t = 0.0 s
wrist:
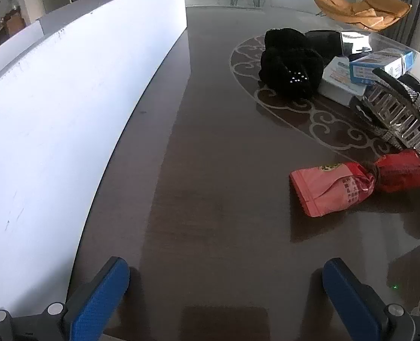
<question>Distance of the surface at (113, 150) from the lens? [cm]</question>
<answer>The surface at (113, 150) sits about 15.2 cm away.</answer>
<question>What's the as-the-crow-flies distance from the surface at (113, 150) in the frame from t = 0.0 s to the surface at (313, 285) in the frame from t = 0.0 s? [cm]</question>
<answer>Close to 14.6 cm.</answer>
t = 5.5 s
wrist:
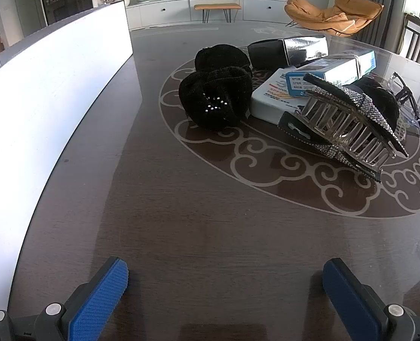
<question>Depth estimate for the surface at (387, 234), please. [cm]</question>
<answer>Close to 10.4 cm.</answer>
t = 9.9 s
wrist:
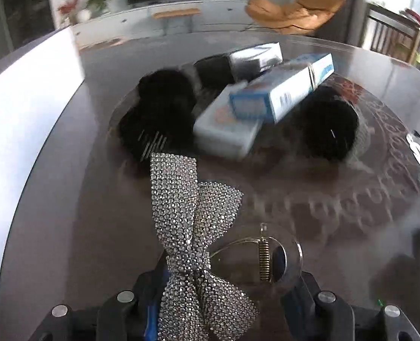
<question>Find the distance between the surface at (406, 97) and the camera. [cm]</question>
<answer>30.2 cm.</answer>
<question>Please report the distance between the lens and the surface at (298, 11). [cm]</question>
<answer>Roughly 133.4 cm.</answer>
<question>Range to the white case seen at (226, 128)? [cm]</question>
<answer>Roughly 17.1 cm from the viewpoint.</answer>
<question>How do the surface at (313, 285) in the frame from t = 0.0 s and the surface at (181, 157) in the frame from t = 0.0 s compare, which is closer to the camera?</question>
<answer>That would be the surface at (313, 285) in the frame from t = 0.0 s.</answer>
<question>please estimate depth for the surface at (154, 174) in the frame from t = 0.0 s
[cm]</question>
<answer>About 13.7 cm from the camera.</answer>
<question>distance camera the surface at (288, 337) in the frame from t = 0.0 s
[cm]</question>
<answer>7.7 cm.</answer>
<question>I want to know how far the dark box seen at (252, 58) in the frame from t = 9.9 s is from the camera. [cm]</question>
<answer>Depth: 24.0 cm.</answer>
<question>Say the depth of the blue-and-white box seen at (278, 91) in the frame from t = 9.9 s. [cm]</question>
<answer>16.4 cm.</answer>
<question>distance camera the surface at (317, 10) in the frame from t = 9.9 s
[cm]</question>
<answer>150.8 cm, roughly.</answer>
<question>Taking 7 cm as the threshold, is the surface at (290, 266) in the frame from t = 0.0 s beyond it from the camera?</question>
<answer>yes</answer>
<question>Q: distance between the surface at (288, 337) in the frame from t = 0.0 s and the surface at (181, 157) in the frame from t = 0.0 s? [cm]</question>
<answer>Close to 11.6 cm.</answer>
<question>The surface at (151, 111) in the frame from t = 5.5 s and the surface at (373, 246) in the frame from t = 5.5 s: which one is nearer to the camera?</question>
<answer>The surface at (373, 246) in the frame from t = 5.5 s, by the look of it.</answer>
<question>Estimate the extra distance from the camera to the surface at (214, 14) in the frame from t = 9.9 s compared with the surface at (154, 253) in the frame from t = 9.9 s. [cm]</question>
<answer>Around 197.0 cm, I think.</answer>
